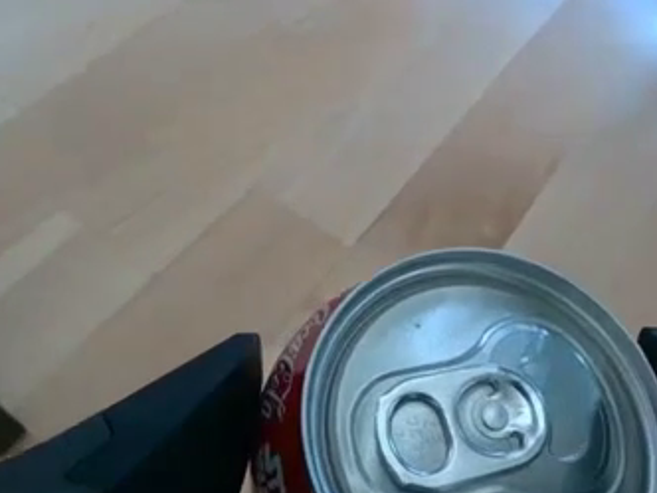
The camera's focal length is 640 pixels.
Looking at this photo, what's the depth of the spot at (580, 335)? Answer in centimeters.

9.0

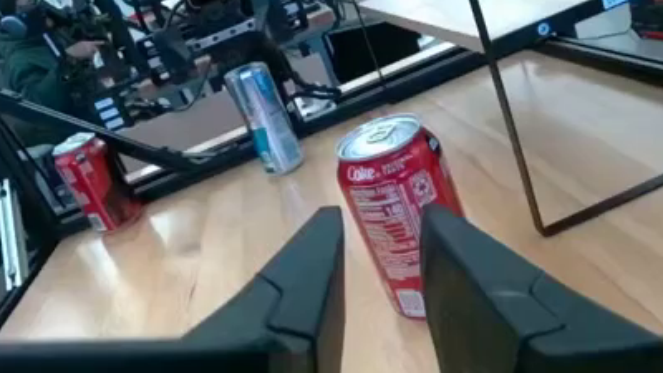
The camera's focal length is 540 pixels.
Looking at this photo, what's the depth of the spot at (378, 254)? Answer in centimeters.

33.0

